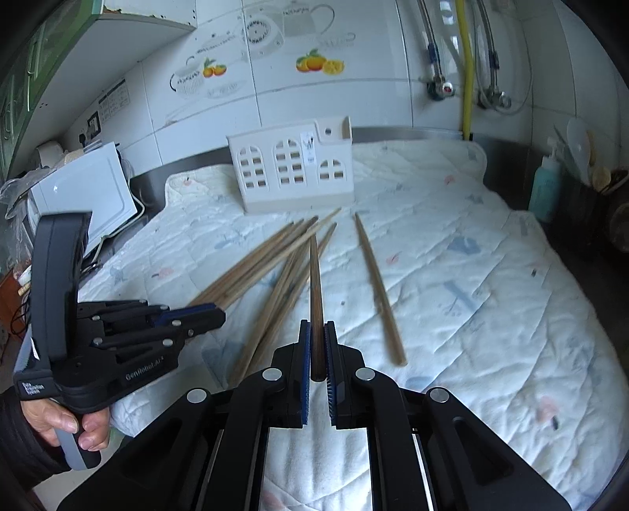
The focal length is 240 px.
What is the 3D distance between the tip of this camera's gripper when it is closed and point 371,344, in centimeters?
6.2

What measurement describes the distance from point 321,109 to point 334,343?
0.496 m

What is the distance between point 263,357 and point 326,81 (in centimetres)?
50.8

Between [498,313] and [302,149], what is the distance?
32.2 cm

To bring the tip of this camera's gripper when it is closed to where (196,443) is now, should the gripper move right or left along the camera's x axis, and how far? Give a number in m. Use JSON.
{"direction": "left", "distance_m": 0.034}

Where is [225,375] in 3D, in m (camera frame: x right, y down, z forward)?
(-0.067, 0.082, 0.163)

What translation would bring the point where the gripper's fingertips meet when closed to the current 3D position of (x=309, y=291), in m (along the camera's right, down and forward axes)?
(-0.005, -0.014, 0.097)

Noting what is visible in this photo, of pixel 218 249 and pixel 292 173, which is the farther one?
pixel 292 173

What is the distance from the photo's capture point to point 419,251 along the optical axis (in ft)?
0.831

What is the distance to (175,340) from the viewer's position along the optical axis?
0.135 metres

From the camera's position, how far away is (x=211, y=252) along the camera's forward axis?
1.031 feet

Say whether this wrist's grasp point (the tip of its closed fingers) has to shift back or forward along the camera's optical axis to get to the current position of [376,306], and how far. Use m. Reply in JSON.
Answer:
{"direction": "forward", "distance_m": 0.071}

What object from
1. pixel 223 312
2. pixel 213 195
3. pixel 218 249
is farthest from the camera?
pixel 213 195

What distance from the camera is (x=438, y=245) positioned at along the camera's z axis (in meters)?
0.257

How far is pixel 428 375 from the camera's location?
0.140 meters

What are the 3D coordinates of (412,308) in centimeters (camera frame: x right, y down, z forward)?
(8.3, 3.4, 19.1)

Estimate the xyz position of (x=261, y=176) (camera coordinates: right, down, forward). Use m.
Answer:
(-0.083, -0.145, 0.359)

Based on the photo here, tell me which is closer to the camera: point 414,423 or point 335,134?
point 414,423

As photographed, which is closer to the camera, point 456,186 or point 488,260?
point 488,260

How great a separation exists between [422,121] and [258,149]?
0.348 meters

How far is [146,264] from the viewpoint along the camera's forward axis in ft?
1.045

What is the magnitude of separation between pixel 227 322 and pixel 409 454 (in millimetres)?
194

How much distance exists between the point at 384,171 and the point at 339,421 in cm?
48.0

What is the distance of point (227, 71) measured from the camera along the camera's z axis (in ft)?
1.278

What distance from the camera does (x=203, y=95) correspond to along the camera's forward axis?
430mm

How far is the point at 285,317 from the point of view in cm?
20.3

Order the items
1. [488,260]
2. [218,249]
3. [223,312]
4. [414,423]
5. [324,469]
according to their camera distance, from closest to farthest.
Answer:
[414,423]
[324,469]
[223,312]
[488,260]
[218,249]
